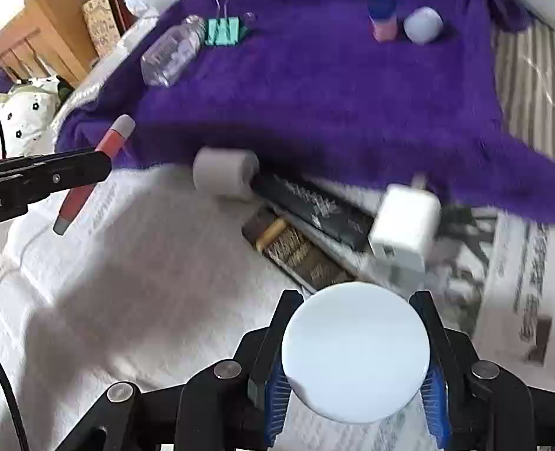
**I'm trying to tell which is farther from the camera, the spot at pixel (106, 220) or the spot at pixel (237, 445).
(A) the spot at pixel (106, 220) (B) the spot at pixel (237, 445)**
(A)

**The spot at pixel (254, 37) and the spot at pixel (459, 444): which of them is farther from the lens?
(A) the spot at pixel (459, 444) (B) the spot at pixel (254, 37)**
(B)

**How far would I have to move to get from the spot at pixel (455, 31) to the white-capped tube seen at (356, 354) in a straight line?
(A) 0.122 meters (B) 0.261 meters**
(B)

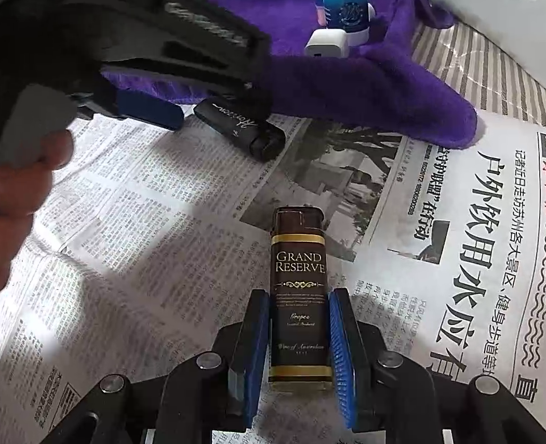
**I'm trying to tell which is farther from the camera, the spot at pixel (522, 44) or the brown lighter seen at (298, 281).
(A) the spot at pixel (522, 44) (B) the brown lighter seen at (298, 281)**
(A)

**The spot at pixel (81, 34) and the spot at pixel (56, 186): which of them is farther from the lens?
(A) the spot at pixel (81, 34) (B) the spot at pixel (56, 186)**
(B)

**How far would I have to move to get from the brown lighter seen at (298, 281) to the spot at pixel (535, 259) in a straight line?
(A) 0.216 meters (B) 0.106 meters**
(B)

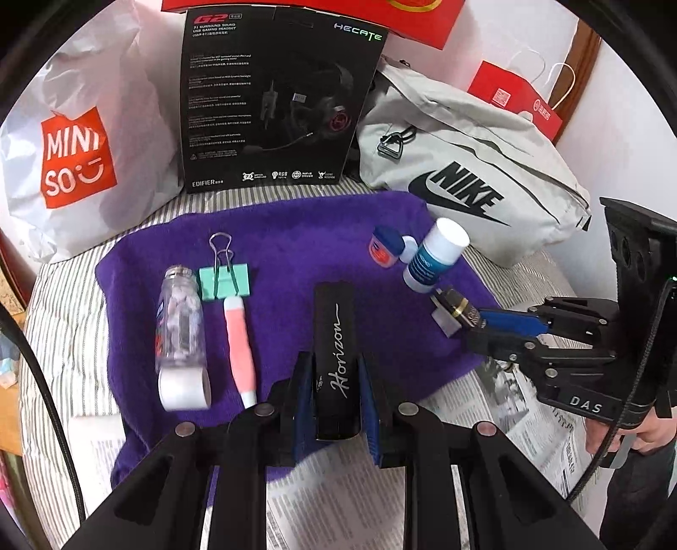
**I'm trying to tell which is farther from the camera, the white-capped blue tube seen at (436, 256) or the spot at pixel (517, 255).
(A) the white-capped blue tube seen at (436, 256) (B) the spot at pixel (517, 255)**
(B)

**The spot at pixel (375, 317) and the black lighter seen at (334, 360): which of them is farther from the lens?
(A) the black lighter seen at (334, 360) (B) the spot at pixel (375, 317)**
(B)

**How far would I have to move to get from the white-capped blue tube seen at (436, 256) to the purple towel seen at (296, 237) in a straight line?
(A) 0.273 meters (B) 0.137 meters (C) 0.069 meters**
(B)

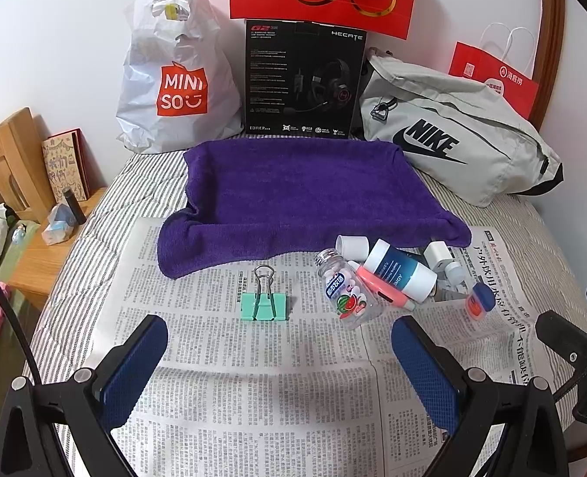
**I'm trying to tell which is farther from the camera, the pink pen seen at (385, 292) or the white plastic bag seen at (175, 73).
(A) the white plastic bag (B) the pink pen**
(A)

**The white charger seen at (436, 255) and the black headset box seen at (304, 80): which of them is farther from the lens?
(A) the white charger (B) the black headset box**
(B)

**How far would I have to move to get from the white charger seen at (436, 255) to the newspaper seen at (250, 395) in a straight line?
(A) 0.143 meters (B) 0.442 meters (C) 0.081 meters (D) 0.251 meters**
(D)

